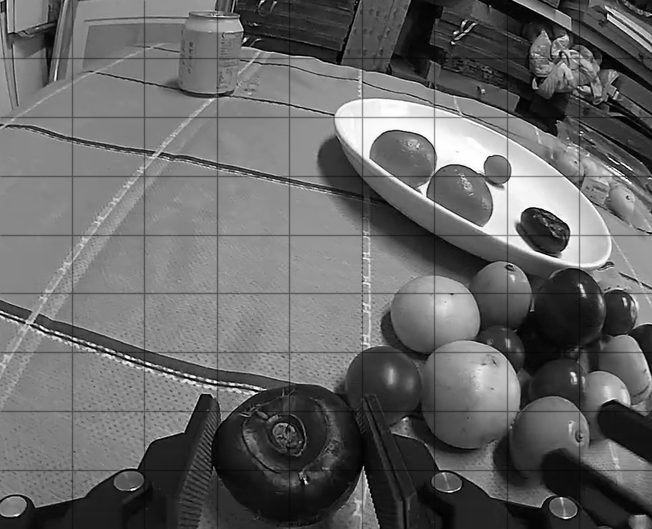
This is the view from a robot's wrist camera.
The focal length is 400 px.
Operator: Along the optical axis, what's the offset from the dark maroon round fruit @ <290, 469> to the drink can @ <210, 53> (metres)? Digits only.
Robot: 0.262
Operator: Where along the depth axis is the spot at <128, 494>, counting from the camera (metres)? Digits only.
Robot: 0.065
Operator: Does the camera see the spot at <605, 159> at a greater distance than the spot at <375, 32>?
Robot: no
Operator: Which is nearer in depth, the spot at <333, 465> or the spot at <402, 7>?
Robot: spot at <333, 465>
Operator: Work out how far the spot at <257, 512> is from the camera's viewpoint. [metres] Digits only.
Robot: 0.092
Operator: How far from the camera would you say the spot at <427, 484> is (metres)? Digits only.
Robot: 0.075
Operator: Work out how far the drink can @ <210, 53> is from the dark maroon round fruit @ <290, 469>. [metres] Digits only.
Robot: 0.389
